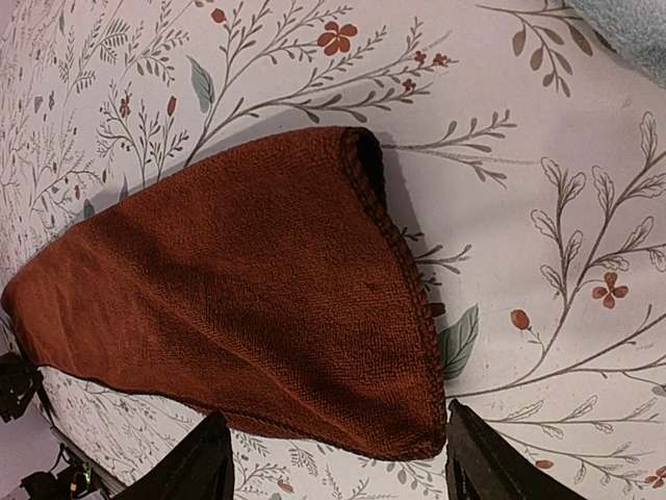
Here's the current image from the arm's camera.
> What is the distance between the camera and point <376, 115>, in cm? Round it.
11 centimeters
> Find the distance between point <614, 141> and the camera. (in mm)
80 millimeters
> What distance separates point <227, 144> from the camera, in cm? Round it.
14 centimeters
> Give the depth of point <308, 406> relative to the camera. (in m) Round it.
0.13 meters
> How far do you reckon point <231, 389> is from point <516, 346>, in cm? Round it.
14 centimeters
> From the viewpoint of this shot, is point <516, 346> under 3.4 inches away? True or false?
False
